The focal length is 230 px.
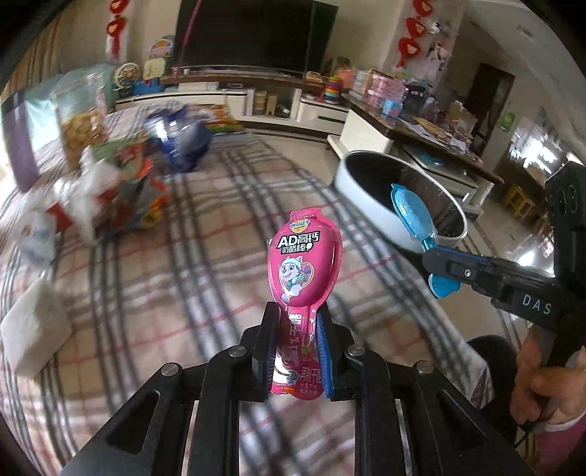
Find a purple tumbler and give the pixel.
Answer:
(18, 147)

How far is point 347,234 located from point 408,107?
4.926ft

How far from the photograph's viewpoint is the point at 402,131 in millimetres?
814

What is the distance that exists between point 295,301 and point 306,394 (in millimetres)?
49

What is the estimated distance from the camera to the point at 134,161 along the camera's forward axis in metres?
0.195

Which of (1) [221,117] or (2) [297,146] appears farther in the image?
(2) [297,146]

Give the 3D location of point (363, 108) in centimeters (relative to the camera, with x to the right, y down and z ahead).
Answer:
(35.4, -75.0, 97.1)

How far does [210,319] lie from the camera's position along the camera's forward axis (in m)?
0.134

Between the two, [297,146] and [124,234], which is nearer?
[124,234]

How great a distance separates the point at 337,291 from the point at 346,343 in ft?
0.285

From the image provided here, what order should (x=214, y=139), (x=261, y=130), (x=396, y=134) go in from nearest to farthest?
1. (x=214, y=139)
2. (x=396, y=134)
3. (x=261, y=130)

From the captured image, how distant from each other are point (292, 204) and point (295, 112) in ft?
5.347

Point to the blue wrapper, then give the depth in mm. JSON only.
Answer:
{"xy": [412, 214], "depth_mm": 154}

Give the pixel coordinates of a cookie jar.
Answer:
[82, 117]

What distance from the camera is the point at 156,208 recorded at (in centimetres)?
15.4

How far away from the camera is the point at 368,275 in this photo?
0.185m

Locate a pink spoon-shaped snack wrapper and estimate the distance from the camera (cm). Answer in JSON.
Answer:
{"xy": [302, 264], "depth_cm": 11.2}

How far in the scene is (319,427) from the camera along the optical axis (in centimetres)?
10.3

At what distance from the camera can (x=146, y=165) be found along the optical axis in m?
0.159

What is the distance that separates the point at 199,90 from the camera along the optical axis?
1.229m

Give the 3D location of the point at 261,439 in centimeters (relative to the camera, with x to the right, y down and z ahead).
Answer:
(-2.0, 10.6, 9.2)

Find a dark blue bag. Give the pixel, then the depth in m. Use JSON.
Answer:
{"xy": [183, 147], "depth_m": 0.196}

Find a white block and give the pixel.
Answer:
[33,330]
